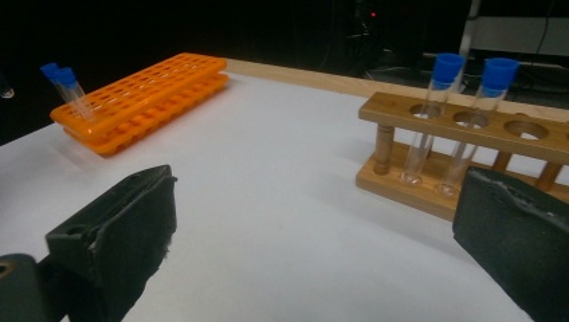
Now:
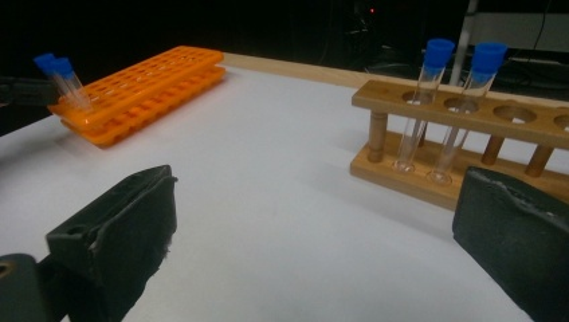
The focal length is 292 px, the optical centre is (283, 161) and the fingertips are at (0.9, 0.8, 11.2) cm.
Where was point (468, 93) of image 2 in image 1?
[478, 107]
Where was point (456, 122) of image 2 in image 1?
[466, 138]
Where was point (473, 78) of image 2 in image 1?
[483, 93]
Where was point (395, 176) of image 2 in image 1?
[402, 189]
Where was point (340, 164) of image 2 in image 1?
[345, 175]
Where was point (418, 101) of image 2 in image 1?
[425, 114]
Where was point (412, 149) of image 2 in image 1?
[420, 161]
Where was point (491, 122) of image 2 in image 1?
[502, 138]
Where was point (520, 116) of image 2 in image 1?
[530, 131]
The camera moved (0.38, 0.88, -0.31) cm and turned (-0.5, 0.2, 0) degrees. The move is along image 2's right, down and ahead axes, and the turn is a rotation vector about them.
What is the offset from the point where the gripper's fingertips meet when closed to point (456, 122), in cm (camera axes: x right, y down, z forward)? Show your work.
Same point in image 1: (466, 138)
Lens distortion: small
Corrected for the turn = (466, 138) rotated by (0.5, -0.2, 0) degrees = (465, 135)
Disparity in y = 135 - 122 = 13 px
Pixels from centre = 135 - 161 = -26 px
Depth = (focal length · move down - pixels from centre · move ahead) / disparity = (292 · 0.88 - (-26) · (-0.31)) / 13 = (256.96 - 8.06) / 13 = 248.9 / 13 = 19.1 cm
Right of the camera = (x - centre x) · depth / focal length = (456 - 283) · 19.1 / 292 = 11.3 cm
Down from the camera = (y - centre y) · depth / focal length = (122 - 161) · 19.1 / 292 = -2.6 cm
From the fingertips = (right, down, depth) - fingertips = (11.3, -2.6, 19.1) - (0.9, 0.8, 11.2) = (10.4, -3.4, 7.9) cm
Would closing now pinch that exact spot? no
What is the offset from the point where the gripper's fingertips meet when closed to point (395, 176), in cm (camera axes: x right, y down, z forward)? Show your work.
Same point in image 1: (402, 189)
Lens distortion: small
Corrected for the turn = (402, 189) rotated by (0.5, -0.2, 0) degrees = (401, 186)
Disparity in y = 186 - 176 = 10 px
Pixels from centre = 186 - 161 = 25 px
Depth = (focal length · move down - pixels from centre · move ahead) / disparity = (292 · 0.88 - 25 · (-0.31)) / 10 = (256.96 - (-7.75)) / 10 = 264.71 / 10 = 26.5 cm
Right of the camera = (x - centre x) · depth / focal length = (395 - 283) · 26.5 / 292 = 10.2 cm
Down from the camera = (y - centre y) · depth / focal length = (176 - 161) · 26.5 / 292 = 1.4 cm
From the fingertips = (right, down, depth) - fingertips = (10.2, 1.4, 26.5) - (0.9, 0.8, 11.2) = (9.3, 0.6, 15.3) cm
Would closing now pinch that exact spot? no
